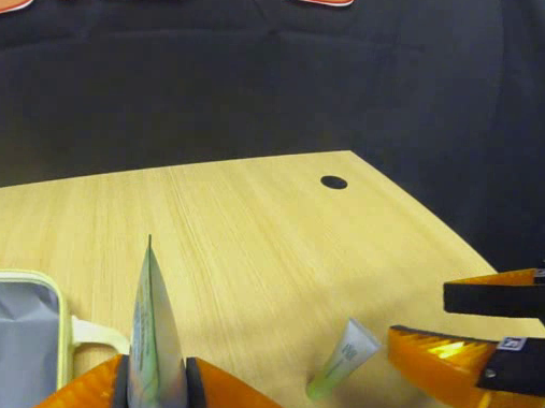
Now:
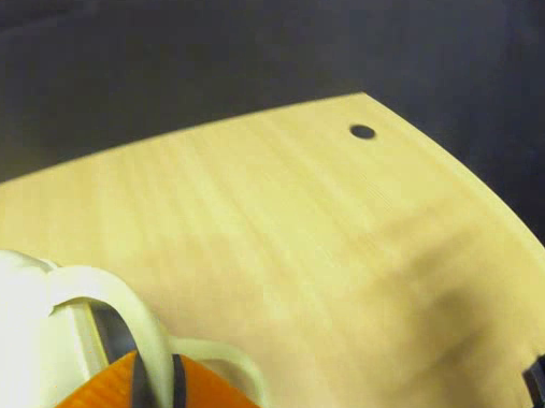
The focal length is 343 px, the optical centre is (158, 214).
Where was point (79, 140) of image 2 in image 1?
[62, 158]
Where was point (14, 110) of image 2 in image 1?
[12, 120]
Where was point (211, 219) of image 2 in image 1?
[157, 239]
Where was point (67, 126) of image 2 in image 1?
[54, 143]
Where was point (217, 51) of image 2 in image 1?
[193, 90]
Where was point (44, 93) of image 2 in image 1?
[39, 110]
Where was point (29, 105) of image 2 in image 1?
[25, 118]
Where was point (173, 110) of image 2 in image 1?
[149, 142]
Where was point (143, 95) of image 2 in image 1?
[123, 124]
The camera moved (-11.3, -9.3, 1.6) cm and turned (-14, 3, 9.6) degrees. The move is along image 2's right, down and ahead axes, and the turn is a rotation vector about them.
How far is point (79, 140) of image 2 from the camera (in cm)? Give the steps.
Match in image 1: (62, 158)
Lens distortion: too large to triangulate
Depth ≈ 57.9 cm
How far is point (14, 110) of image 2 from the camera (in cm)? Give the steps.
Match in image 1: (12, 120)
Lens distortion: too large to triangulate
Depth ≈ 48.2 cm
